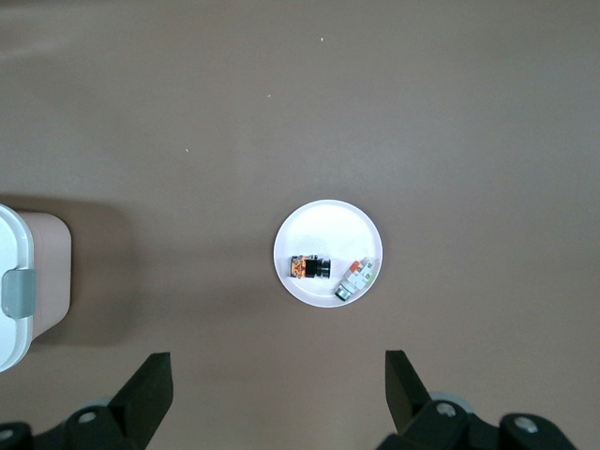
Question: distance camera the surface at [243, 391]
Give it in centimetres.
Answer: 64.9 cm

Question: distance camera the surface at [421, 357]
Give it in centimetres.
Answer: 64.7 cm

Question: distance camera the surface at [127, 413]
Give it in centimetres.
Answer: 11.3 cm

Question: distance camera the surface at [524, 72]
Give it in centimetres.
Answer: 61.3 cm

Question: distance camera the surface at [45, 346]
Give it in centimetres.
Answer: 64.1 cm

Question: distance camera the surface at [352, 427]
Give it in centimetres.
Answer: 65.5 cm

